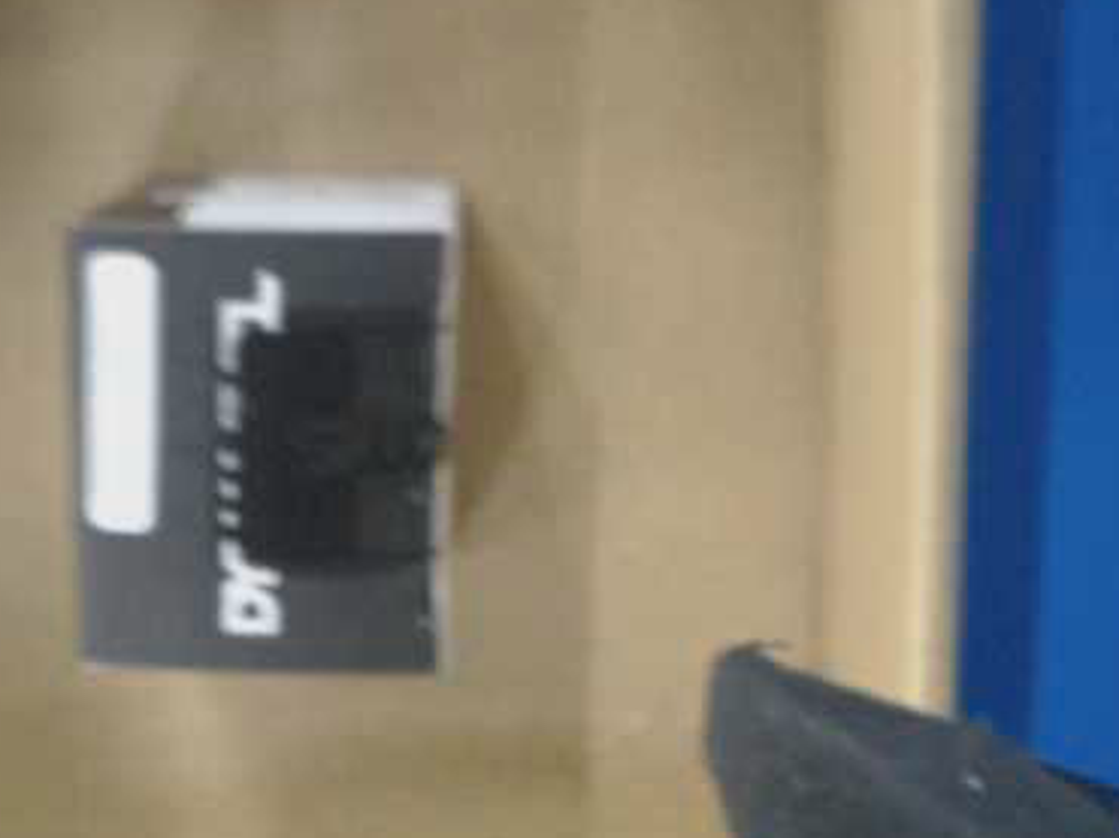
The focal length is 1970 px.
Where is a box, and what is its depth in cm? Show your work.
Location: (261, 319)
Edge pixels: (77, 423), (449, 423)
Size in pixels = 449 - 77 = 372 px
Physical size ≈ 4.6 cm
Depth = focal length * physical size / size in pixels = 1970 * 4.6 / 372 = 24.4 cm
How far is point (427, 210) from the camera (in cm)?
24.7
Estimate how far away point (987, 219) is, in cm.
28.1
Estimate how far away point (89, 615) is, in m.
0.254
